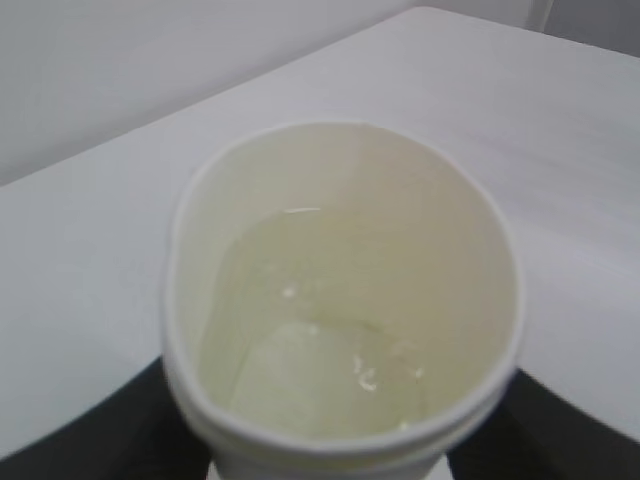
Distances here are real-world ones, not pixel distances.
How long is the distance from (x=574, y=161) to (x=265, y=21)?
1.141ft

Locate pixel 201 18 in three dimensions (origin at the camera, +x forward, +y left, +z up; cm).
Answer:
(46.6, 11.2, 19.3)

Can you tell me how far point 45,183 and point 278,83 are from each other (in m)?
0.27

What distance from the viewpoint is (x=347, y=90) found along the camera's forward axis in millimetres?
553

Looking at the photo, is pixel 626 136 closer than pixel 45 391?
No

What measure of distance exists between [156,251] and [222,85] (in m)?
0.26

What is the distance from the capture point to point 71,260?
0.32 m

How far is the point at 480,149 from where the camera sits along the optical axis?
1.535 feet

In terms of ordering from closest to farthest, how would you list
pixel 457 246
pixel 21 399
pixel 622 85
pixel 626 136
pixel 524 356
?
1. pixel 457 246
2. pixel 21 399
3. pixel 524 356
4. pixel 626 136
5. pixel 622 85

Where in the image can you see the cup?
(340, 299)

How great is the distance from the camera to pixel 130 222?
1.157 feet

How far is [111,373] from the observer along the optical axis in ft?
0.84

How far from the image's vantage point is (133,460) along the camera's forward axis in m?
0.07

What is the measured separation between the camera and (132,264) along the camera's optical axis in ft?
1.05

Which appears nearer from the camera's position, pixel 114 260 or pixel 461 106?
pixel 114 260

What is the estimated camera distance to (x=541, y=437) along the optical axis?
7.0 cm

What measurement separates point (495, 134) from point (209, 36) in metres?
0.30

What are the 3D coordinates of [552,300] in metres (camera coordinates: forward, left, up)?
(0.318, -0.149, -0.049)
